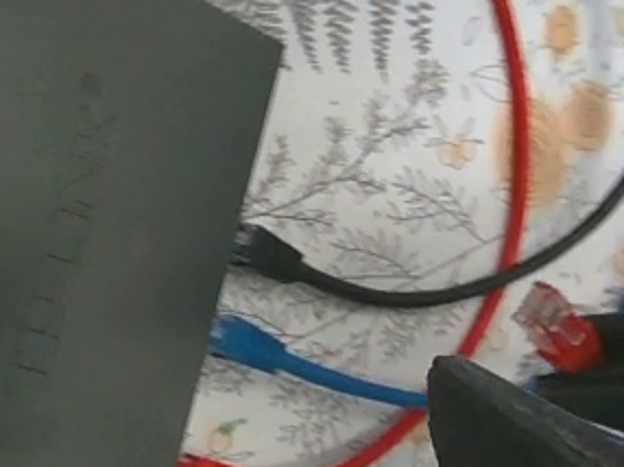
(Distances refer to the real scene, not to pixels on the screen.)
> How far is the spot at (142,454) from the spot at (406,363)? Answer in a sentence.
I'd say 12.5 cm.
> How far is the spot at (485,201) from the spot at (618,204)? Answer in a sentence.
I'd say 6.4 cm.
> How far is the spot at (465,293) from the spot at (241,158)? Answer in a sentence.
I'd say 12.4 cm.
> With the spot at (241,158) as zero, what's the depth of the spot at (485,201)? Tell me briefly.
by 10.2 cm
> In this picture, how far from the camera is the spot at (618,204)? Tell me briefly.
37.5 cm, roughly.
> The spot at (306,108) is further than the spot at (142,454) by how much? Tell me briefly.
6.9 cm, approximately.
